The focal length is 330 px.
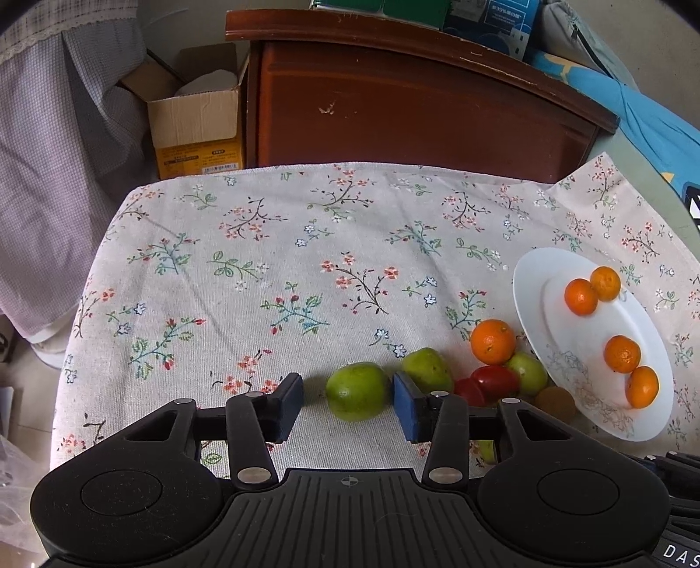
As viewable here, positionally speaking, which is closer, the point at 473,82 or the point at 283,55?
the point at 283,55

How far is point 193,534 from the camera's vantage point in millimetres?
41

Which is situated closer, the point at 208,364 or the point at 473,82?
the point at 208,364

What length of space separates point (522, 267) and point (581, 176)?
23.9cm

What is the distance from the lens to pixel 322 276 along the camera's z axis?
0.746 feet

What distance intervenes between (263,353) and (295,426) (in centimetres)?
4.7

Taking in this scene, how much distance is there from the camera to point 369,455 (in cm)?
15.1

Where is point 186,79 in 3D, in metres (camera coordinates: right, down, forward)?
(-0.338, -0.458, 0.493)

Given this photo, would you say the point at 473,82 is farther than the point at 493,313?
Yes

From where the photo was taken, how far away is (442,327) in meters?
0.209

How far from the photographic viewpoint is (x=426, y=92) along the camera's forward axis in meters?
0.269

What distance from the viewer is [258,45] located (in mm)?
211

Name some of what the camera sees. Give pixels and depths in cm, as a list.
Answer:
- cardboard box (196,127): 35.0 cm
- green fruit (357,391): 14.8 cm
- brown wooden cabinet (415,109): 28.4 cm

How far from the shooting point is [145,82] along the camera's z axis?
331 millimetres

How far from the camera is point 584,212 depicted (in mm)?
367

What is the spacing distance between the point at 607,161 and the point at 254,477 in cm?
48.0

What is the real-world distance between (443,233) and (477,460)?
198 millimetres

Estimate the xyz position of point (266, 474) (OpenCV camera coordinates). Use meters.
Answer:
(-0.018, 0.037, 0.061)
